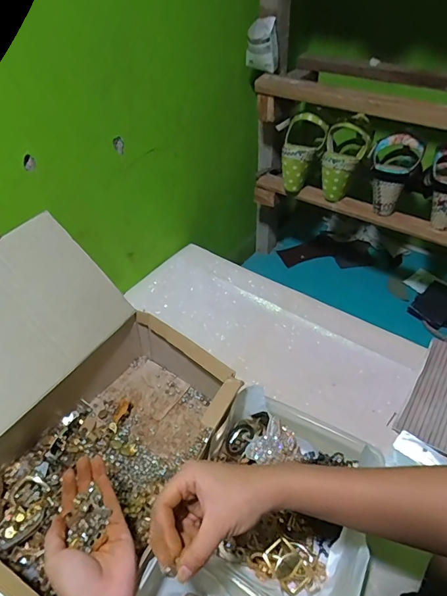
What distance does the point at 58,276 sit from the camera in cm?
57.0

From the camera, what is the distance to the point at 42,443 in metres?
0.552

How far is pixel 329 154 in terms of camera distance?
29.61 inches

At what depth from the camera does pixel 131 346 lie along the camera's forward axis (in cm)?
66.4

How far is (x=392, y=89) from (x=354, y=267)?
0.412 meters

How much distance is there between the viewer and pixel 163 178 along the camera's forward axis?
2.409 feet

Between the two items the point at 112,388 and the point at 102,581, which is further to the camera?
the point at 112,388

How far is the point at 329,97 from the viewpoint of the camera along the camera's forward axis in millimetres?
706

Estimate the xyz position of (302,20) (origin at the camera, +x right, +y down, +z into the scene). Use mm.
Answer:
(193, -675, 1008)

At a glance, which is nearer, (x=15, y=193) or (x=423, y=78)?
(x=15, y=193)

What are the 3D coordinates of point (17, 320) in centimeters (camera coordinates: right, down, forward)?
(-26.4, 2.8, 53.1)

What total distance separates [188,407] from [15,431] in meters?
0.231

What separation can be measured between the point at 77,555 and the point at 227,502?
0.143 meters

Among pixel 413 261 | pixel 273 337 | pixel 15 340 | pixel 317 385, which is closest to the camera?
pixel 15 340

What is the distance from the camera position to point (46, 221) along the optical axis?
0.574 meters

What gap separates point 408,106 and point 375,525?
0.592 metres

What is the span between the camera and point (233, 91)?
86.2cm

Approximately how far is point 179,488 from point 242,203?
2.681 feet

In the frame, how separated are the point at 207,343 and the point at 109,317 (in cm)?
18.2

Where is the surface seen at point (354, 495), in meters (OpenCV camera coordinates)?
(0.110, 0.165, 0.347)

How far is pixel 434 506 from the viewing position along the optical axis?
0.330 meters

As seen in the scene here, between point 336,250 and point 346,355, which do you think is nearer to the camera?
point 346,355

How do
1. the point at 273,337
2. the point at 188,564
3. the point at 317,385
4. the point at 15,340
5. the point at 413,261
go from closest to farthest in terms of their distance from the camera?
1. the point at 188,564
2. the point at 15,340
3. the point at 317,385
4. the point at 273,337
5. the point at 413,261
